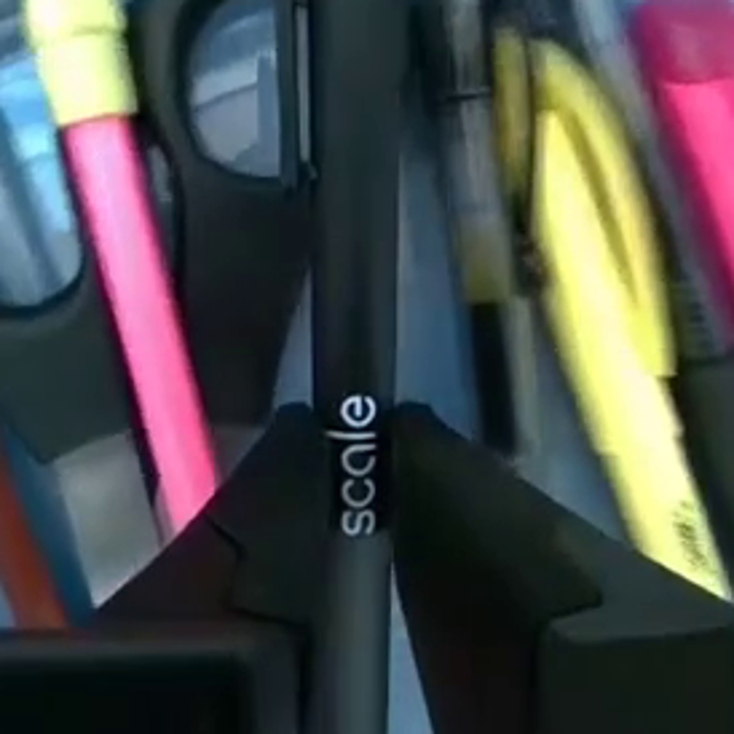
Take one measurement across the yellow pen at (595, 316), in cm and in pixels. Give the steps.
True size ≈ 1.5 cm
Endpoints: (552, 329), (663, 298)
Size in the image = √((663 - 552)² + (329 - 298)²) = 115 px
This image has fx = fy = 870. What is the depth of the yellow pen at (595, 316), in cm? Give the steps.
Depth = focal length · true size / size in the image = 870 · 1.5 / 115 = 11.3 cm
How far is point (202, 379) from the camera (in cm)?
11.3
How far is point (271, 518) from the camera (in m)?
0.07
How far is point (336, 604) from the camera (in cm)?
9.8
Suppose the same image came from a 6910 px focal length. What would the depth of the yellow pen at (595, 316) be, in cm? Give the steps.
Depth = focal length · true size / size in the image = 6910 · 1.5 / 115 = 90.1 cm
